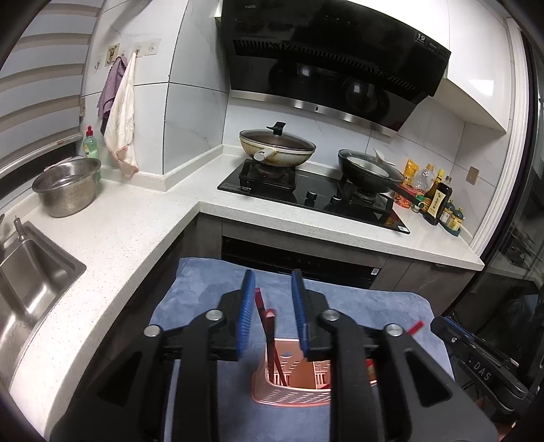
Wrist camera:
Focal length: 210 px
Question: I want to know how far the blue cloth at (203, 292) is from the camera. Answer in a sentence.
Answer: The range from the camera to the blue cloth at (203, 292) is 409 millimeters.

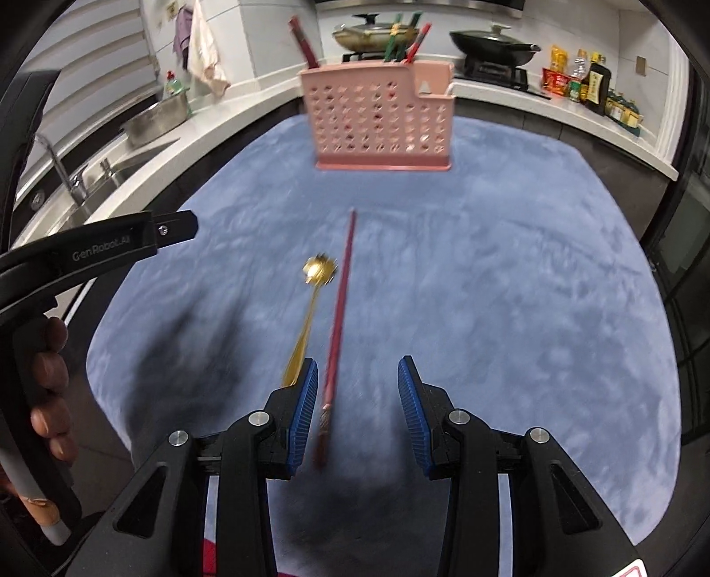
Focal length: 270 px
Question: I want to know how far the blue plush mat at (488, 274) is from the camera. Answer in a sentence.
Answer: The range from the camera to the blue plush mat at (488, 274) is 221 millimeters.

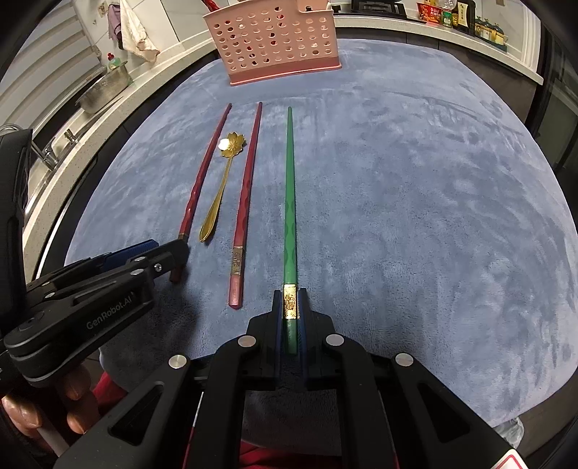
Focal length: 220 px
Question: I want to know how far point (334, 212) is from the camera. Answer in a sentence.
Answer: The range from the camera to point (334, 212) is 148 millimeters.

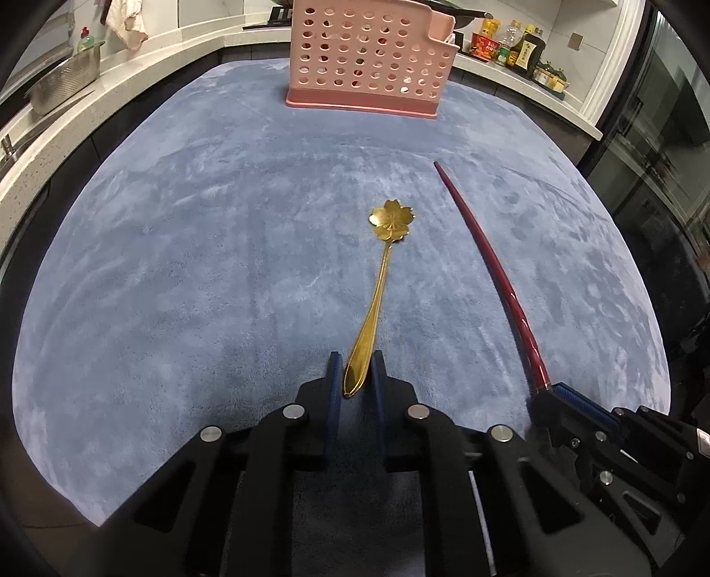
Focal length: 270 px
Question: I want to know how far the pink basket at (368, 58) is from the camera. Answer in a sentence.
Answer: The range from the camera to the pink basket at (368, 58) is 209 millimeters.

